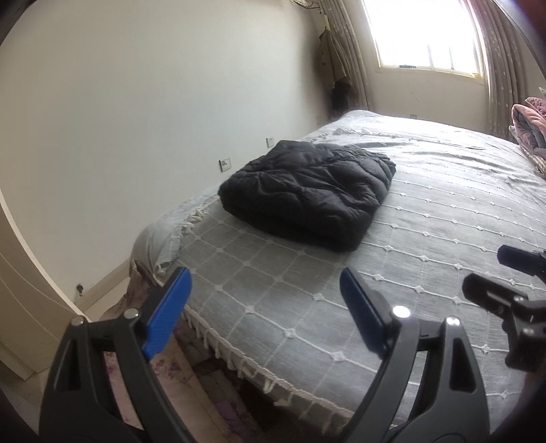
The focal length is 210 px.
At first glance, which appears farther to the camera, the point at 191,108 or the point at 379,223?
the point at 191,108

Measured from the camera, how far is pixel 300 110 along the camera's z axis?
68.36 inches

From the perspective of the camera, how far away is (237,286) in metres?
0.326

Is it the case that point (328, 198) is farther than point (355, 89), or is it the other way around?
point (355, 89)

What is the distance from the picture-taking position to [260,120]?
4.744ft

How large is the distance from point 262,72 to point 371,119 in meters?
0.883

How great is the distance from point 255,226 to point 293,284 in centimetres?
15.9

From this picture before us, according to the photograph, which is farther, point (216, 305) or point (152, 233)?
point (152, 233)

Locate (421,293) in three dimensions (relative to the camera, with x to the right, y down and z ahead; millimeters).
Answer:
(236, 115, 237)

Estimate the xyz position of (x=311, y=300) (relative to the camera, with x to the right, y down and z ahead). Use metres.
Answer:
(0.065, 0.119, 0.279)

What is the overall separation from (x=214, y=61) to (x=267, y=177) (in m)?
1.167

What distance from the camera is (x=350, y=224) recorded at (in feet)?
1.048

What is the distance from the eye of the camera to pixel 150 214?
41.08 inches

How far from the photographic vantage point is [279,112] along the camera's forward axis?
1566mm

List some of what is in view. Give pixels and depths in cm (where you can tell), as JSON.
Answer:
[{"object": "black quilted jacket", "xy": [307, 194], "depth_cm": 35.8}, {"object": "narrow floor strip", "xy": [111, 298], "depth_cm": 85.0}, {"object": "bright window", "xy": [427, 34]}, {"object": "white wall", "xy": [154, 102], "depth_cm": 87.2}, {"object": "grey bedspread", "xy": [444, 211], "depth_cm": 34.9}]

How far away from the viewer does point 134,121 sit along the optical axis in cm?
83.1

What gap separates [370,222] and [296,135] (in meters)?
1.619

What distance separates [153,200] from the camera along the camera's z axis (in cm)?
103.7
